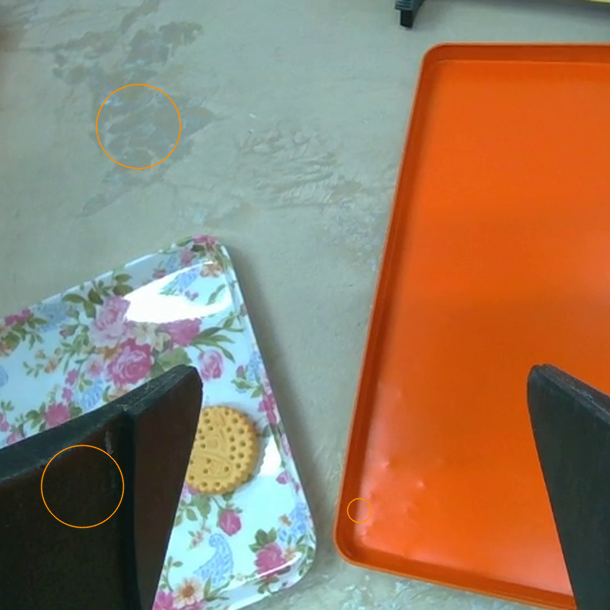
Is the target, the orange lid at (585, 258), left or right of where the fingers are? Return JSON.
{"estimate": "right"}
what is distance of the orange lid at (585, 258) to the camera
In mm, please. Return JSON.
{"estimate_mm": 317}
